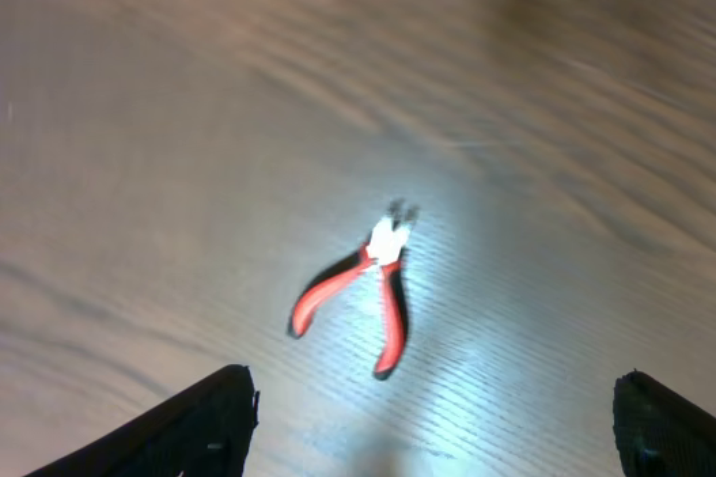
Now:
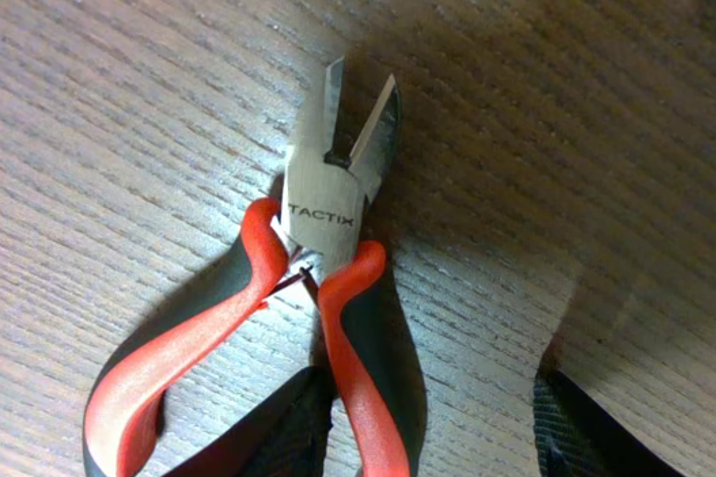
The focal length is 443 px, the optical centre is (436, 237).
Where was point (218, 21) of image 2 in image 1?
[362, 197]
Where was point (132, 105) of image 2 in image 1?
[338, 221]
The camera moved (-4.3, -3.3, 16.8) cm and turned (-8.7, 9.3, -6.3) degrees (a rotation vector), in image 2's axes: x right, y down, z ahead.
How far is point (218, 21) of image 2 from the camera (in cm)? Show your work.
Match in image 1: (362, 197)
Lens distortion: small
Without the rotation = (362, 197) rotated by (8.7, -9.3, 6.3) degrees = (291, 112)
Disparity in y = 112 - 21 = 91 px
Pixels from centre = 112 - 237 = -125 px
Depth = (focal length × move down - pixels from centre × move ahead) / disparity = (443 × (-3.3) - (-125) × 16.8) / 91 = (-1461.9 - (-2100)) / 91 = 638.1 / 91 = 7.0 cm
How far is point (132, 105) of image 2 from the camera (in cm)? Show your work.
Match in image 1: (338, 221)
Lens distortion: small
Without the rotation = (338, 221) rotated by (8.7, -9.3, 6.3) degrees = (263, 134)
Disparity in x = 263 - 132 = 131 px
Pixels from centre = 263 - 436 = -173 px
Depth = (focal length × move right - pixels from centre × move ahead) / disparity = (443 × (-4.3) - (-173) × 16.8) / 131 = (-1904.9 - (-2906.4)) / 131 = 1001.5 / 131 = 7.6 cm
